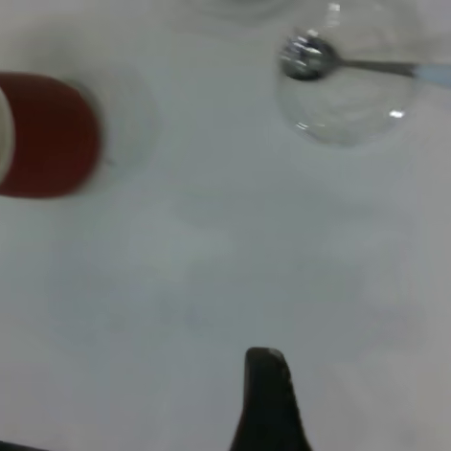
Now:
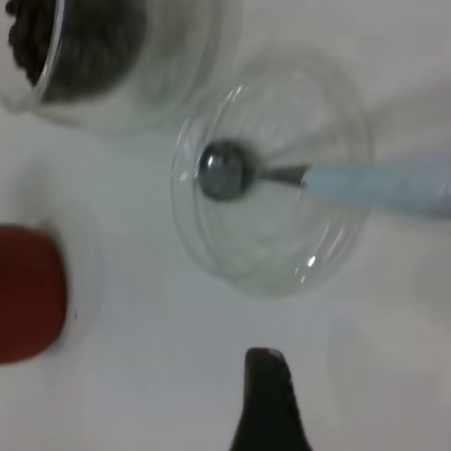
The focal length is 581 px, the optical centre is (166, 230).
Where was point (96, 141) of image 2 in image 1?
[154, 14]
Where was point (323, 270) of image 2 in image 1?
[386, 130]
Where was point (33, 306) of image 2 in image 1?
[83, 151]
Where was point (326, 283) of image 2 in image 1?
[387, 138]
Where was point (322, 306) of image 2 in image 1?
[381, 153]
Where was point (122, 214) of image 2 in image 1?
[182, 80]
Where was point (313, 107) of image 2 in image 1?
[396, 23]
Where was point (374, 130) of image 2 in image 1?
[442, 45]
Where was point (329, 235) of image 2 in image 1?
[395, 108]
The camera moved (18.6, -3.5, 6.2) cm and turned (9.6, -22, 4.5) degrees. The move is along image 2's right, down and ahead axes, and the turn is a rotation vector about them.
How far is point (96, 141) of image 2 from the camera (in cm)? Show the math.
Match in image 1: (154, 14)
Lens distortion: small
Corrected for the turn = (154, 14) rotated by (-9.6, 22, -4.5) degrees = (368, 103)
Parallax in x = 368 - 96 = 272 px
Pixels from centre = 368 - 166 = 202 px
Depth = (focal length · move right - pixels from centre · move ahead) / parallax = (581 · 18.6 - 202 · 6.2) / 272 = (10806.6 - 1252.4) / 272 = 9554.2 / 272 = 35.1 cm
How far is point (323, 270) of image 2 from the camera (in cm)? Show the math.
Match in image 1: (386, 130)
Lens distortion: small
Corrected for the turn = (386, 130) rotated by (-9.6, 22, -4.5) degrees = (686, 185)
Parallax in x = 686 - 323 = 363 px
Pixels from centre = 686 - 166 = 520 px
Depth = (focal length · move right - pixels from centre · move ahead) / parallax = (581 · 18.6 - 520 · 6.2) / 363 = (10806.6 - 3224) / 363 = 7582.6 / 363 = 20.9 cm
